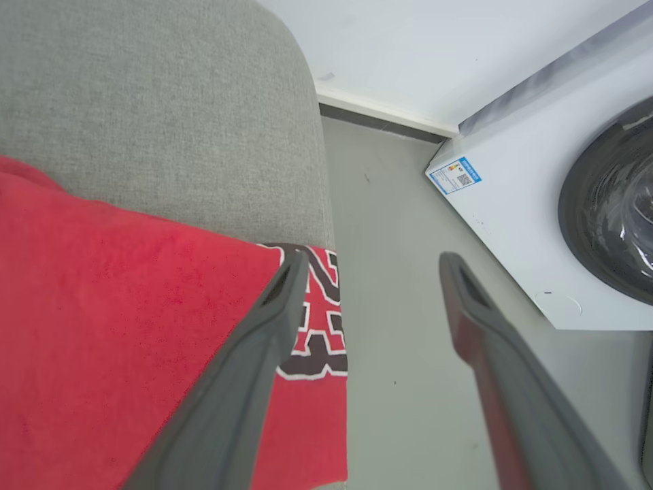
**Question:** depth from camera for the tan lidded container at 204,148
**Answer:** I'd need a view that shows the tan lidded container, and this one doesn't.

**Question:** Report the point-to-point distance between the surface at 86,180 and the surface at 247,354.
**Answer:** about 159 millimetres

